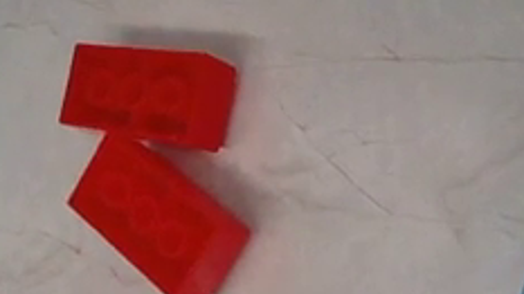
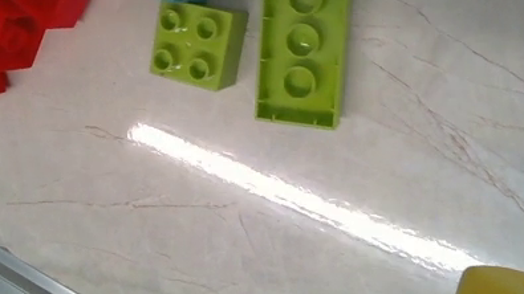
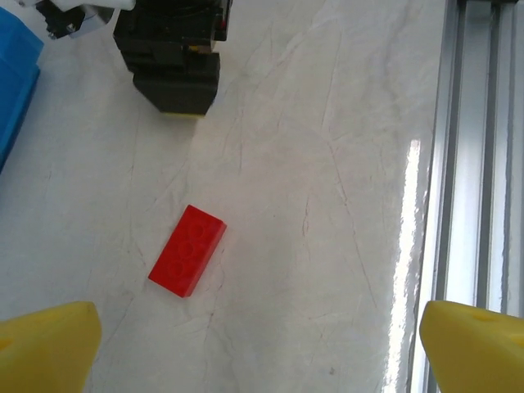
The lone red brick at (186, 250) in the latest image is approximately 3cm in width.
